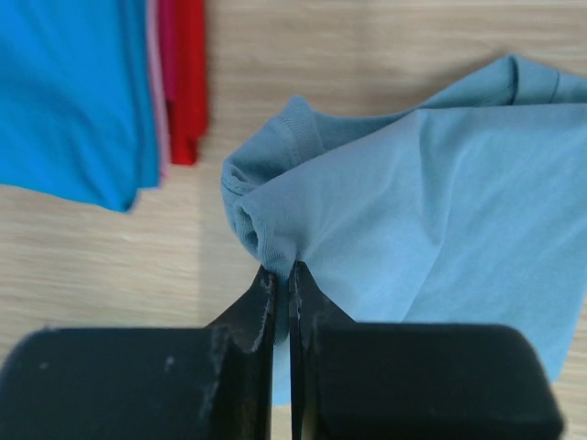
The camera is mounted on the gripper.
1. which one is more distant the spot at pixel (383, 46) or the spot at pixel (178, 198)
spot at pixel (178, 198)
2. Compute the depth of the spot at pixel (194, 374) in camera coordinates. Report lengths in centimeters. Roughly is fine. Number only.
3
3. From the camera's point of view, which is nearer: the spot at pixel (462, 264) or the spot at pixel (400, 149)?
spot at pixel (400, 149)
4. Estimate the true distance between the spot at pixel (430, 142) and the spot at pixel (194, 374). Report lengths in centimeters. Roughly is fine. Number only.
23
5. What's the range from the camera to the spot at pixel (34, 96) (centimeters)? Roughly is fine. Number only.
21
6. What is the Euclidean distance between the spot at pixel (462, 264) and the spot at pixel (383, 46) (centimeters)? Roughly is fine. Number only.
16
